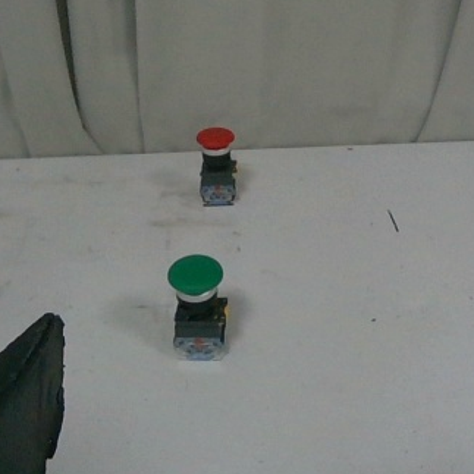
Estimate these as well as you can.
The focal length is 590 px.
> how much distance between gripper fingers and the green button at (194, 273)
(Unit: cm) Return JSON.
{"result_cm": 30.3}
